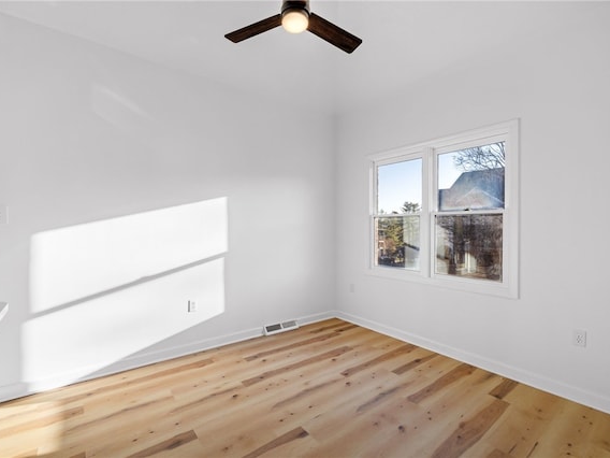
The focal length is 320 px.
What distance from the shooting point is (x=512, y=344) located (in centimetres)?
273

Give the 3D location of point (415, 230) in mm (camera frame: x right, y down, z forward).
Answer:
(1206, 19, 3601)

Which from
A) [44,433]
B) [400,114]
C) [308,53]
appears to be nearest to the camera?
[44,433]

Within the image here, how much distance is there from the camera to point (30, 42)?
2.35 m

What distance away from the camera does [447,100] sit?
3.17 metres

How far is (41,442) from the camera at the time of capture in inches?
72.4

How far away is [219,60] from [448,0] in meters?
1.93

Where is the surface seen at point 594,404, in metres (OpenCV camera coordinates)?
(2.00, 1.22, 2.32)

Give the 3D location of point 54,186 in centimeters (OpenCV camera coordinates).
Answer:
(-195, -33, 244)

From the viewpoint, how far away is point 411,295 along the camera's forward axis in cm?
351

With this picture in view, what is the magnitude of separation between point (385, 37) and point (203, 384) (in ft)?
10.7

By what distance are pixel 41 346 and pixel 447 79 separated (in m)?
4.18

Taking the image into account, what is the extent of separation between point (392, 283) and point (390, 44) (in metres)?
2.41

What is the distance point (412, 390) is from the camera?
2.50 meters

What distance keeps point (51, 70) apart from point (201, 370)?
2.69 meters

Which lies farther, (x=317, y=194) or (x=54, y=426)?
(x=317, y=194)

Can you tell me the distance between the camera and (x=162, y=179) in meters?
2.96

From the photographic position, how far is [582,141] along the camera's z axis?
238 cm

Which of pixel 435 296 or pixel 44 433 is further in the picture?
pixel 435 296

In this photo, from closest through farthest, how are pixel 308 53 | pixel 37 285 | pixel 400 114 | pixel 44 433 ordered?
pixel 44 433 → pixel 37 285 → pixel 308 53 → pixel 400 114

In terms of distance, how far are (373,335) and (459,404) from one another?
1398mm

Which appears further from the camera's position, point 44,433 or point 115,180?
point 115,180

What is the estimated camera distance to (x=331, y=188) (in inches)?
171
